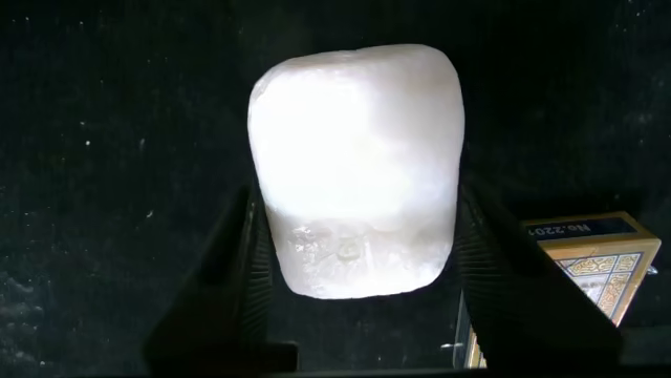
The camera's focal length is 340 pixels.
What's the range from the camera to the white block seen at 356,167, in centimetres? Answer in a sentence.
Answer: In this image, the depth of the white block seen at 356,167 is roughly 10.0 centimetres.
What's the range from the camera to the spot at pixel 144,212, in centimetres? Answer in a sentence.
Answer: In this image, the depth of the spot at pixel 144,212 is roughly 12.2 centimetres.
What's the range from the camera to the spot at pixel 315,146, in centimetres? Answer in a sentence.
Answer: In this image, the depth of the spot at pixel 315,146 is roughly 9.7 centimetres.
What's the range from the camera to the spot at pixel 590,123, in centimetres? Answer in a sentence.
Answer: In this image, the depth of the spot at pixel 590,123 is roughly 10.8 centimetres.
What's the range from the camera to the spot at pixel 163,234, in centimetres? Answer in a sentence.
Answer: In this image, the depth of the spot at pixel 163,234 is roughly 12.7 centimetres.
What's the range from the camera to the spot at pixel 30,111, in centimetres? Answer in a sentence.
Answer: In this image, the depth of the spot at pixel 30,111 is roughly 10.5 centimetres.
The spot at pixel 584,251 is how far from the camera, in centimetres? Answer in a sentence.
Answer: In camera coordinates, the spot at pixel 584,251 has a depth of 11.7 centimetres.
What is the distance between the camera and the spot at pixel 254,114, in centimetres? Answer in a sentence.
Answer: From the lens, the spot at pixel 254,114 is about 9.8 centimetres away.
